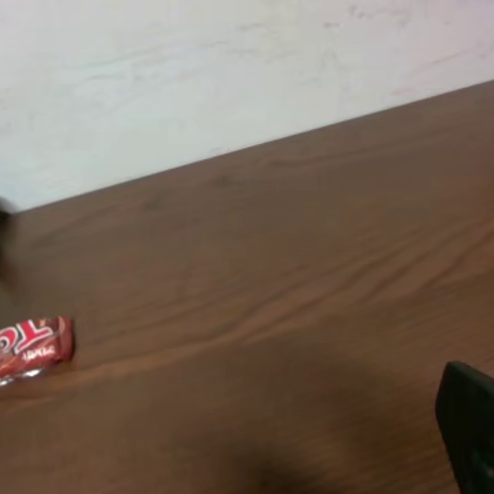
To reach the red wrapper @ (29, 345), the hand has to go left.
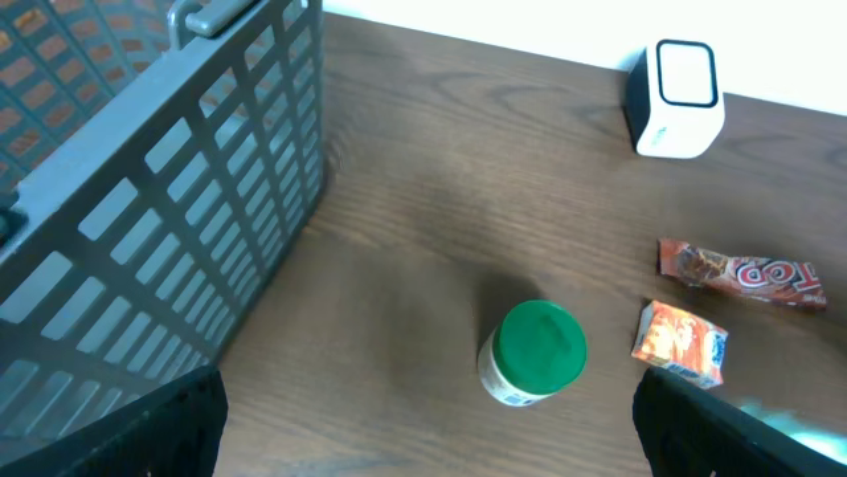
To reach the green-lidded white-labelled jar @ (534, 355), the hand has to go right.
